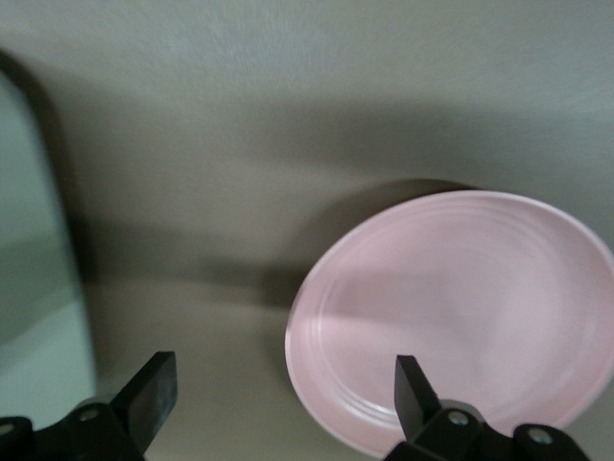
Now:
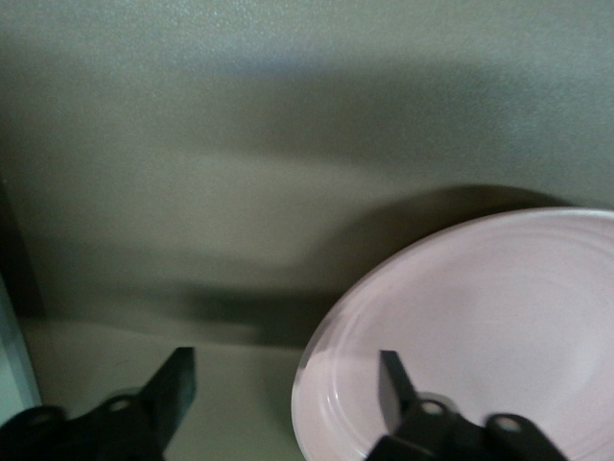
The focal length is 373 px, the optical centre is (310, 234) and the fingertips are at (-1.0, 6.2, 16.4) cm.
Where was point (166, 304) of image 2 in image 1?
[189, 275]
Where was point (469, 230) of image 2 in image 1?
[405, 208]
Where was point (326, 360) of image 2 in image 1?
[312, 317]
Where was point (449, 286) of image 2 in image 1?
[399, 255]
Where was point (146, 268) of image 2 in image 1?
[176, 246]
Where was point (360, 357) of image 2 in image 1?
[338, 315]
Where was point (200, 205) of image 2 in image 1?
[216, 197]
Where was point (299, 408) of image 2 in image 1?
[293, 361]
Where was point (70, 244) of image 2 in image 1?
[121, 228]
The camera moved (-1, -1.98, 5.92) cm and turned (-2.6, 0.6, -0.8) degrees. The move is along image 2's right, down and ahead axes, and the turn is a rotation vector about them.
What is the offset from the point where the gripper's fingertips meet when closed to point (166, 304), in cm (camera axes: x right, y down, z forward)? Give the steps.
In image 1: (189, 275)
Lens distortion: small
Corrected for the turn = (189, 275) rotated by (2.6, -0.6, 0.8) degrees = (185, 256)
Parallax in y = 256 - 304 = -48 px
Pixels from centre = 256 - 234 = 22 px
Depth = (focal length · move down - pixels from centre · move ahead) / parallax = (373 · (-1.98) - 22 · 5.92) / (-48) = (-738.54 - 130.24) / (-48) = -868.78 / (-48) = 18.1 cm
Right of the camera = (x - centre x) · depth / focal length = (166 - 310) · 18.1 / 373 = -7.0 cm
Down from the camera = (y - centre y) · depth / focal length = (304 - 234) · 18.1 / 373 = 3.4 cm
From the fingertips = (right, down, depth) - fingertips = (-7.0, 3.4, 18.1) - (-1.0, 6.2, 16.4) = (-6.0, -2.8, 1.7) cm
Between the fingers? no
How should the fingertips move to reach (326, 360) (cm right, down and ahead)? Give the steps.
In image 1: (312, 317)
Lens distortion: small
Corrected for the turn = (312, 317) rotated by (2.6, -0.6, 0.8) degrees = (307, 299)
Parallax in y = 299 - 360 = -61 px
Pixels from centre = 299 - 234 = 65 px
Depth = (focal length · move down - pixels from centre · move ahead) / parallax = (373 · (-1.98) - 65 · 5.92) / (-61) = (-738.54 - 384.8) / (-61) = -1123.34 / (-61) = 18.4 cm
Right of the camera = (x - centre x) · depth / focal length = (326 - 310) · 18.4 / 373 = 0.8 cm
Down from the camera = (y - centre y) · depth / focal length = (360 - 234) · 18.4 / 373 = 6.2 cm
From the fingertips = (right, down, depth) - fingertips = (0.8, 6.2, 18.4) - (-1.0, 6.2, 16.4) = (1.8, 0.0, 2.0) cm
Between the fingers? no
